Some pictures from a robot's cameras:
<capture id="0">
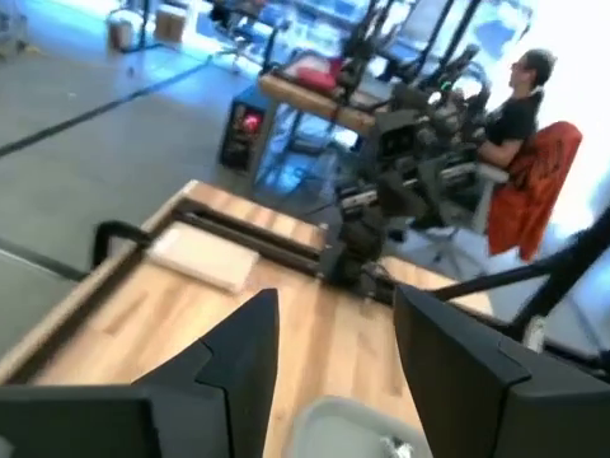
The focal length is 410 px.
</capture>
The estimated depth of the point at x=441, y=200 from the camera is 0.51 m.
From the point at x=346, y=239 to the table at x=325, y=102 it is 1.41 m.
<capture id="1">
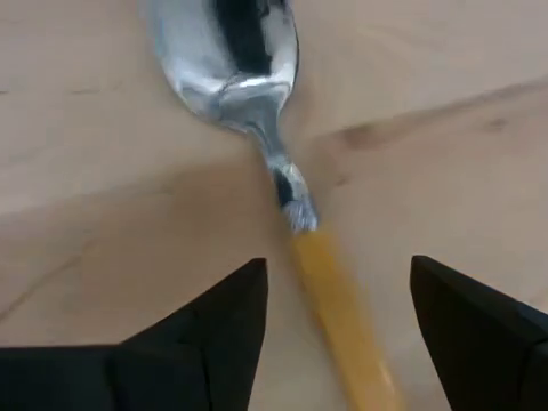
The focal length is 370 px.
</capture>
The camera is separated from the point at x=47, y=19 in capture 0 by 4.62 m.
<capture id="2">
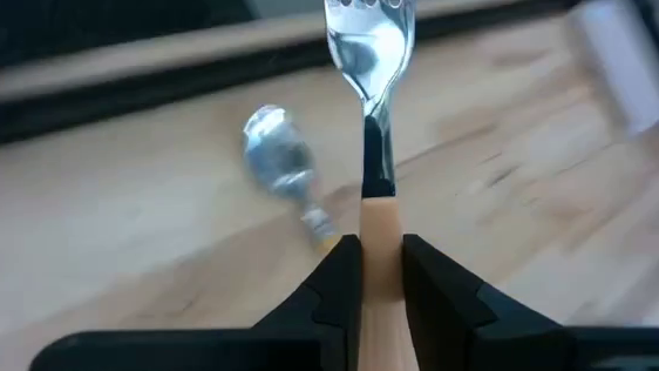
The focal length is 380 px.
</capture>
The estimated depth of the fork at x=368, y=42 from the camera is 0.10 m.
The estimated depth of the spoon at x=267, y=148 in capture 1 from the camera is 0.12 m.
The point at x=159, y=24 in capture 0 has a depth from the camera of 4.76 m.
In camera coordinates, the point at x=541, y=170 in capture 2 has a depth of 0.38 m.
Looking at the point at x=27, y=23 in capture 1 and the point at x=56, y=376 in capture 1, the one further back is the point at x=27, y=23 in capture 1.
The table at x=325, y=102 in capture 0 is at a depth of 2.05 m.
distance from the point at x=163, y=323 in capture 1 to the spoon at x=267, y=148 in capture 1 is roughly 0.07 m
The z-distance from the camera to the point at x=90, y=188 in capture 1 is 0.12 m.
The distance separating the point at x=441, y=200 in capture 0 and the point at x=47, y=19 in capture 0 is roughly 5.67 m.
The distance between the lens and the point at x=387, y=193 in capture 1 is 0.13 m.
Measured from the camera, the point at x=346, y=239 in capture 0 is 0.80 m away.
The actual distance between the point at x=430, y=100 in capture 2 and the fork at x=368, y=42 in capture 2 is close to 0.26 m.
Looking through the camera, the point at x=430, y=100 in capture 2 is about 0.35 m away.
